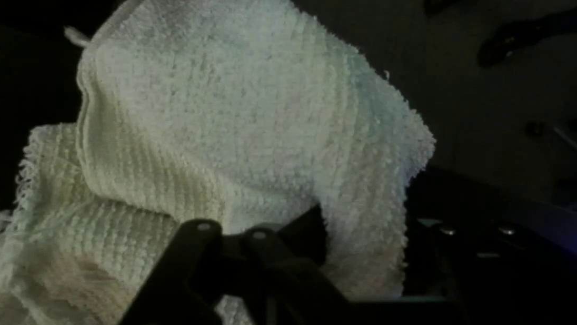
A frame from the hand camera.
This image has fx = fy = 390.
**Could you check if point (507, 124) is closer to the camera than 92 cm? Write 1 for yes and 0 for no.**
0

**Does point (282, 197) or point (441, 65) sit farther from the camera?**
Point (441, 65).

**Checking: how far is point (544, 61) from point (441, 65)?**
~51 cm.

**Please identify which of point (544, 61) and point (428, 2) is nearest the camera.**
Point (428, 2).

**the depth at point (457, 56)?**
~131 cm.

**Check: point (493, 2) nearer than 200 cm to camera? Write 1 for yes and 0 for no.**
1

